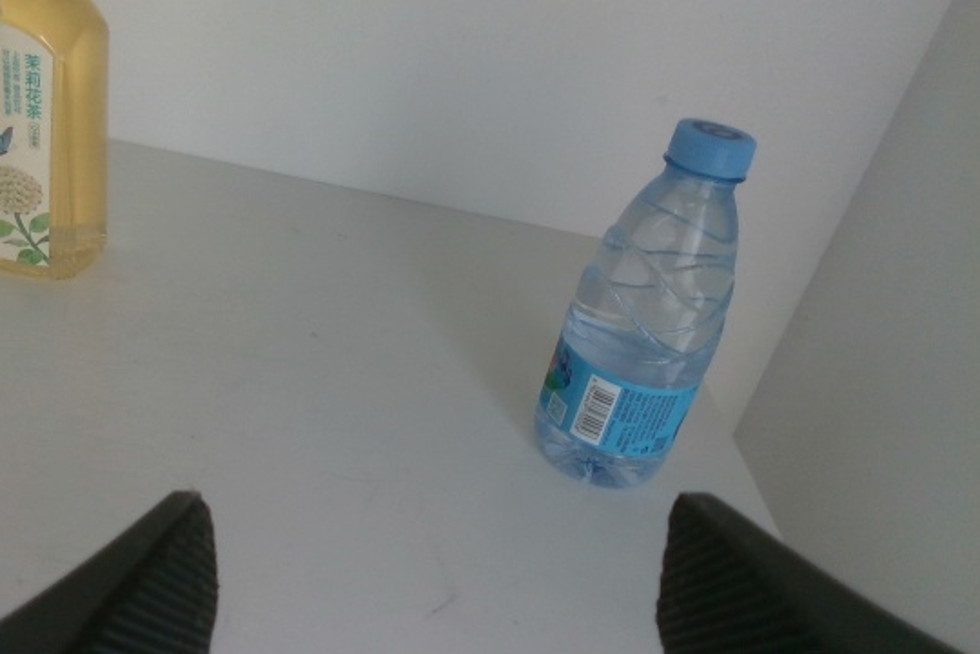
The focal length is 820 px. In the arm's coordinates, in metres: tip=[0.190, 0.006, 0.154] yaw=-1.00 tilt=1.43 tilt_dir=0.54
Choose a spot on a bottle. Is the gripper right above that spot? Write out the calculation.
Bottle: pixel (648, 307)
Spot straight below the gripper: below the picture
Error right in the picture ≈ 0.111 m
Error up in the picture ≈ 0.220 m
Picture right, in the arm's axes = (cos(yaw), sin(yaw)) = (cos(-1.00), sin(-1.00)) = (0.540, -0.841)
Picture up, in the arm's axes = (-sin(yaw), cos(yaw)) = (0.841, 0.540)
Move = error right * picture right + error up * picture up = 0.111 * (0.540, -0.841) + 0.220 * (0.841, 0.540) = (0.245, 0.025) m
Goal = tip + move = (0.190, 0.006) + (0.245, 0.025) = (0.435, 0.031) m
Distance to move = sqrt(0.245^2 + 0.025^2) = 0.246 m
Lined up (within 0.02 m)? 0.246 >= 0.02, so no
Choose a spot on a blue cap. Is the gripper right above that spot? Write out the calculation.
Blue cap: pixel (714, 148)
Spot straight below the gripper: below the picture
Error right in the picture ≈ 0.112 m
Error up in the picture ≈ 0.223 m
Picture right, in the arm's axes = (cos(yaw), sin(yaw)) = (cos(-1.00), sin(-1.00)) = (0.540, -0.841)
Picture up, in the arm's axes = (-sin(yaw), cos(yaw)) = (0.841, 0.540)
Move = error right * picture right + error up * picture up = 0.112 * (0.540, -0.841) + 0.223 * (0.841, 0.540) = (0.248, 0.026) m
Goal = tip + move = (0.190, 0.006) + (0.248, 0.026) = (0.438, 0.032) m
Distance to move = sqrt(0.248^2 + 0.026^2) = 0.249 m
Lined up (within 0.02 m)? 0.249 >= 0.02, so no
